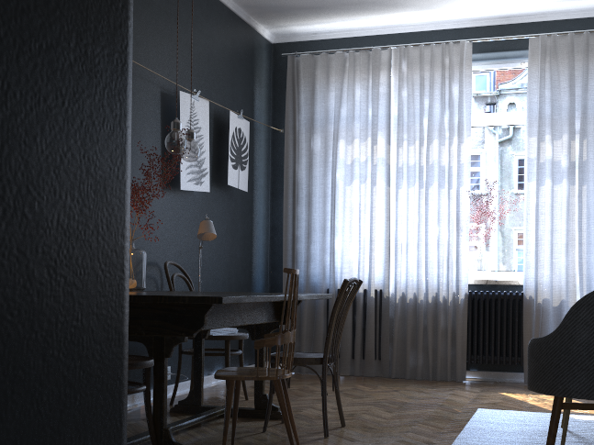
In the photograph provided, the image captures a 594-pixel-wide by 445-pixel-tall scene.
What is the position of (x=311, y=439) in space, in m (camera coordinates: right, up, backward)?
(0.07, -1.09, -4.02)

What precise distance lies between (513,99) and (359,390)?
2.86 metres

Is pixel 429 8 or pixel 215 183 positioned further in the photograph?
pixel 429 8

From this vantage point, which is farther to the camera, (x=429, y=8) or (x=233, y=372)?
(x=429, y=8)

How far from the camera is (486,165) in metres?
7.01

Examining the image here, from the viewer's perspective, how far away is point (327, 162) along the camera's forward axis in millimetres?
7079

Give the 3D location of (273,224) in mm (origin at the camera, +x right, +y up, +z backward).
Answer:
(-215, -20, -7356)

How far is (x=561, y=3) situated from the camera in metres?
6.48

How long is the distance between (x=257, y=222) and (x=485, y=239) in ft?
6.36

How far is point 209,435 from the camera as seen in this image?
4.08m

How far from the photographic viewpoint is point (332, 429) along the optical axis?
4.29m

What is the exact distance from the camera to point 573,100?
6.41 metres

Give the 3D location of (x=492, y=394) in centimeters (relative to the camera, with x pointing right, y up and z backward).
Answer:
(142, -124, -582)

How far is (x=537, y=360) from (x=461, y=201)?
349 cm

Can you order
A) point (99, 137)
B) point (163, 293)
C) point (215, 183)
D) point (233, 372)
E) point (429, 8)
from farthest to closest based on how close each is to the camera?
point (429, 8)
point (215, 183)
point (163, 293)
point (233, 372)
point (99, 137)

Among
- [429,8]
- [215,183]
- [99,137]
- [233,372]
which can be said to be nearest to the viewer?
[99,137]

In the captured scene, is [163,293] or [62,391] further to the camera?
[163,293]

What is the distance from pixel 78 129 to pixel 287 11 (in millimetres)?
5656

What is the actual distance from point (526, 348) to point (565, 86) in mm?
2085

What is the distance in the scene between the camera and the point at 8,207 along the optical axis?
3.87 ft

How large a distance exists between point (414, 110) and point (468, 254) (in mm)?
1279

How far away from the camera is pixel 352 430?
4.27m

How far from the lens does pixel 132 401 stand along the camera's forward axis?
4.96 meters
